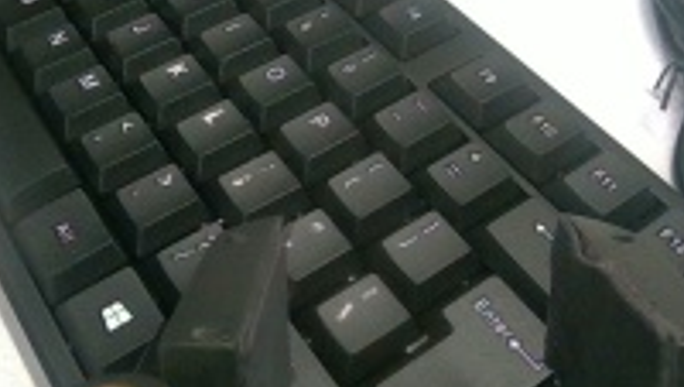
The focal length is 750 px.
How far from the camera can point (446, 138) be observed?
16.7 cm

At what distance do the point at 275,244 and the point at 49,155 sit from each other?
0.301 feet

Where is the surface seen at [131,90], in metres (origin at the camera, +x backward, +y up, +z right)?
(-0.181, 0.024, -0.050)

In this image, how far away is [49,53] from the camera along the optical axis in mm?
185

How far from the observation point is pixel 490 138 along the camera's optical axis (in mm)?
169

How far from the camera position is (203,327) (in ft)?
0.246

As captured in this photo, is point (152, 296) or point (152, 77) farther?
point (152, 77)

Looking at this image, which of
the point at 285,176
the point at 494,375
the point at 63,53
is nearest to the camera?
the point at 494,375

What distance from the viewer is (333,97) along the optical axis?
0.582 ft

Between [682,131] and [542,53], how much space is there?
0.045 meters

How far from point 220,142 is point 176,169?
11 millimetres

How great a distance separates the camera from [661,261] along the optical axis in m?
0.085

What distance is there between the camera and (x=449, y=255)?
146 mm

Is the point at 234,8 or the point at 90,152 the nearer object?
the point at 90,152

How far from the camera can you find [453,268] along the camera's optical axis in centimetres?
14.5

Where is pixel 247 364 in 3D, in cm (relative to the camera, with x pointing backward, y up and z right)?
(-7.4, -1.7, -0.9)

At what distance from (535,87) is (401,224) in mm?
51

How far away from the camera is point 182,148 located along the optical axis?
167 mm

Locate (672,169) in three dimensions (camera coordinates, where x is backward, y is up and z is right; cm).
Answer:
(-18.9, 0.6, 8.5)

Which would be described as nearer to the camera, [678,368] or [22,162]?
[678,368]

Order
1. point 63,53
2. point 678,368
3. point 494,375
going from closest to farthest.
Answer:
point 678,368 < point 494,375 < point 63,53

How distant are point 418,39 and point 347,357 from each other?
0.087 m

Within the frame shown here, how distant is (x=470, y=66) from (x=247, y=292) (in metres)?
0.111
